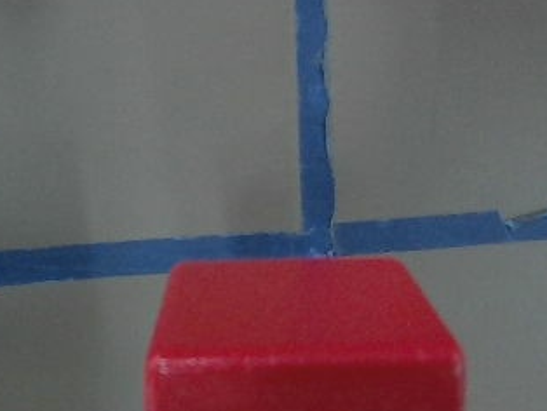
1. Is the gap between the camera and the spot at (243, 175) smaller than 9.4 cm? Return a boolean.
false
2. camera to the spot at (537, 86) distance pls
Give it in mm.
about 239 mm
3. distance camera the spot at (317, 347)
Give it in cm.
about 12.3 cm
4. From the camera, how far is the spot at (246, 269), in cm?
about 16.3 cm
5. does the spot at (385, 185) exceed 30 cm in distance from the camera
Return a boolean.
false
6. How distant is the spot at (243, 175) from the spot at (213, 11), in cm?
about 4.6 cm
